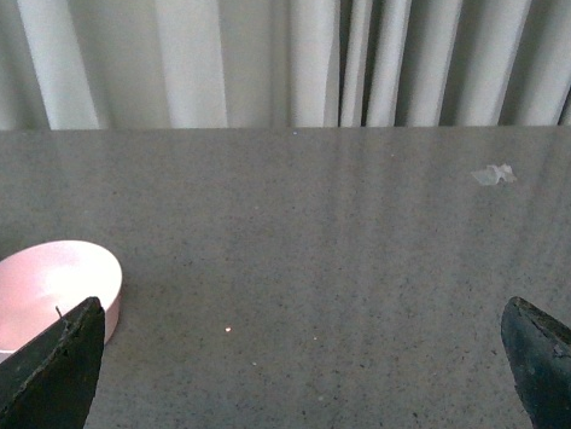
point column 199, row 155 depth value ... 63.6 cm.
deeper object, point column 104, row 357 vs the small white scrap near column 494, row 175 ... The small white scrap near column 494, row 175.
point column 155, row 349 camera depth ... 37.0 cm.
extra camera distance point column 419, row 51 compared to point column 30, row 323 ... 26.5 cm.
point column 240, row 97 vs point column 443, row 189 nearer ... Point column 443, row 189.
